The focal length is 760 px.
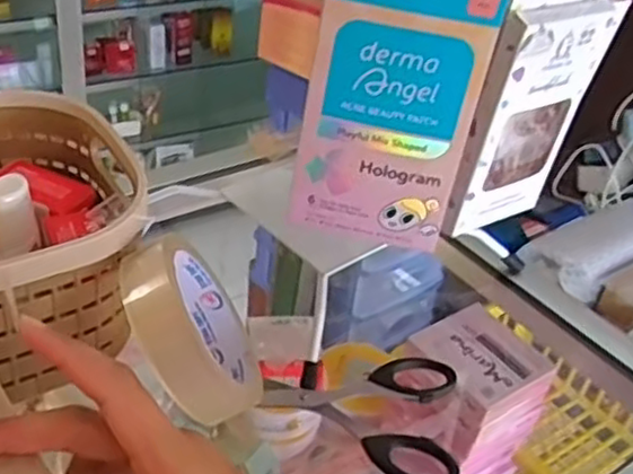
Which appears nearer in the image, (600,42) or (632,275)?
(600,42)

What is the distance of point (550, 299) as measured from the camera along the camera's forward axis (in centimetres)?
50.2

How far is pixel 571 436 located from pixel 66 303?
1.801 ft

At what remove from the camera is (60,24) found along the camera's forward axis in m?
1.677

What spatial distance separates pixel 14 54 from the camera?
181.5 cm

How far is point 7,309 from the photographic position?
33.7cm

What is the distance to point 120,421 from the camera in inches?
10.39

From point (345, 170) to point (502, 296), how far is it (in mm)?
203

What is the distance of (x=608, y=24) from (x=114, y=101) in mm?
1722

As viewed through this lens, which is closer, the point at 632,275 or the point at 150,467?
the point at 150,467

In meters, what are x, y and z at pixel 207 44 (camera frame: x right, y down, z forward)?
(-0.297, -0.516, 2.021)

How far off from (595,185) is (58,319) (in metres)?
0.923

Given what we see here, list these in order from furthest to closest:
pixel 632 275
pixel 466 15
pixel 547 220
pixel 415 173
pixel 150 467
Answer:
pixel 547 220
pixel 632 275
pixel 415 173
pixel 466 15
pixel 150 467

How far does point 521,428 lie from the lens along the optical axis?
1.802 ft

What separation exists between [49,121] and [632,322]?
22.39 inches

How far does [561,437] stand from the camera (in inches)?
28.92

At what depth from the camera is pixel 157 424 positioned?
0.268m

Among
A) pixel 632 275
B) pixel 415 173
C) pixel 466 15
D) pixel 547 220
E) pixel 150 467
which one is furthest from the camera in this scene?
pixel 547 220

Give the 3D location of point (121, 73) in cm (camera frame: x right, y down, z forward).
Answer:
(-50.6, -42.1, 192.8)

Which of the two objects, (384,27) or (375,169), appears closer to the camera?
(384,27)

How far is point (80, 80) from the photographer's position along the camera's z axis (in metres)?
1.752

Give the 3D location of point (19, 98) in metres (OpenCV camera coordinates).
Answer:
(-0.173, -0.081, 0.431)

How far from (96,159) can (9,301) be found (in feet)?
0.425
